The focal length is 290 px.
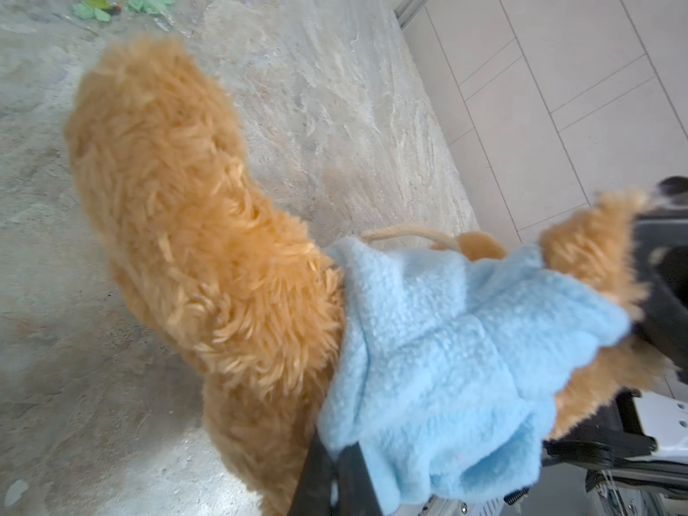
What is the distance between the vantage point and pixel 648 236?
9.7cm

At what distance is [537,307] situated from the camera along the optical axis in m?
0.083

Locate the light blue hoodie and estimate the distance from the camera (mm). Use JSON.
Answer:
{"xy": [440, 357], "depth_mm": 81}

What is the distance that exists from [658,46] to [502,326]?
2.271ft

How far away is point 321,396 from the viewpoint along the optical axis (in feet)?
0.265

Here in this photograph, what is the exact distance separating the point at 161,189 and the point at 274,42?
377mm

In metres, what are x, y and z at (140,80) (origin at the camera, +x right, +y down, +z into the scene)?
(-0.053, -0.043, 0.075)

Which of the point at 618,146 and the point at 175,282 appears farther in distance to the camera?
the point at 618,146

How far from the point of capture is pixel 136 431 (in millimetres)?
161

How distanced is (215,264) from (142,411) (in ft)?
0.502

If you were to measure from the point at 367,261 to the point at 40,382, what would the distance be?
0.186 metres

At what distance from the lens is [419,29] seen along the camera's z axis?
2.398 feet

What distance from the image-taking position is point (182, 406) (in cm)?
18.0

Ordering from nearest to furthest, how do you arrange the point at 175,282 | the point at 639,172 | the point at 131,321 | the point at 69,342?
the point at 175,282, the point at 69,342, the point at 131,321, the point at 639,172

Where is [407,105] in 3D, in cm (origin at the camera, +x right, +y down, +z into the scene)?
(12.0, -27.3, 57.8)

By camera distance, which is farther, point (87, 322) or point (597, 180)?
point (597, 180)

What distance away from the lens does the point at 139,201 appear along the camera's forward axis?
7.2 centimetres

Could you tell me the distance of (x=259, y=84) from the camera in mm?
326
